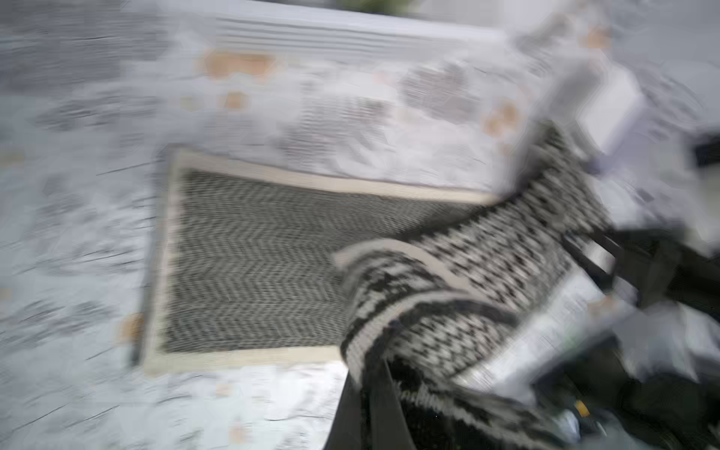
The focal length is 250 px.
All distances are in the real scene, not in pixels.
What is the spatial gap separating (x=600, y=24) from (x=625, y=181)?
26.8 cm

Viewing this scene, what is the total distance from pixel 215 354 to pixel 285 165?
0.659 ft

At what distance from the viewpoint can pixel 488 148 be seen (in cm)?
37.2

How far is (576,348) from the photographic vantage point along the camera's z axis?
416 mm

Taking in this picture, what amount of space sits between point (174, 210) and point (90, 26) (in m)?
0.173

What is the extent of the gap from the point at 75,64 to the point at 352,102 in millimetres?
264

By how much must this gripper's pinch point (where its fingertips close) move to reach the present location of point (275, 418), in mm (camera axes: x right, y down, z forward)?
(-97, 148, 183)

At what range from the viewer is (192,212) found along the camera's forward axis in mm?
257

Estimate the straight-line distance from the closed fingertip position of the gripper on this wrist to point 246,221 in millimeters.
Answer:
224

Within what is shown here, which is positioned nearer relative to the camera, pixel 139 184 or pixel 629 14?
pixel 139 184

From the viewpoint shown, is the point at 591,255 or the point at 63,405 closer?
the point at 63,405

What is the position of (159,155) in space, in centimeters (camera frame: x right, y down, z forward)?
(-20.2, -6.6, 25.0)

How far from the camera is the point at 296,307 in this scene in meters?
0.287

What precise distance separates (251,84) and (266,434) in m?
0.358

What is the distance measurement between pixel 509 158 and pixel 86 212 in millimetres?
505

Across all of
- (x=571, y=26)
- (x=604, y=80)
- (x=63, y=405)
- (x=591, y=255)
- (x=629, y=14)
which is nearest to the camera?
(x=63, y=405)

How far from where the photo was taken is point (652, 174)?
52.4 centimetres

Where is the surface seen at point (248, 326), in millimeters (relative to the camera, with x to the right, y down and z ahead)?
(-124, 102, 272)

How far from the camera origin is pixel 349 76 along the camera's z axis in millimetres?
311

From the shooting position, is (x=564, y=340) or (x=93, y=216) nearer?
(x=93, y=216)

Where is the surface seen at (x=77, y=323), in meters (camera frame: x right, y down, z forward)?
(-0.260, 0.083, 0.229)

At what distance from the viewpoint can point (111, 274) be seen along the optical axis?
0.237 m

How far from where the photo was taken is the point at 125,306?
240 mm

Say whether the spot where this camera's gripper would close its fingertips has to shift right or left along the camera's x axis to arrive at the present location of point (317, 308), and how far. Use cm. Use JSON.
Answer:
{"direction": "left", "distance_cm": 5.4}

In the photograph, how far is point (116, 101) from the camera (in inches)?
9.49

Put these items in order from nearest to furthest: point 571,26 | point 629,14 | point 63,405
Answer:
point 63,405 → point 571,26 → point 629,14

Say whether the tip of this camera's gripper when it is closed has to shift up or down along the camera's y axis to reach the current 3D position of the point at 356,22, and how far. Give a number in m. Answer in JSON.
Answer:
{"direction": "up", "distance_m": 0.213}
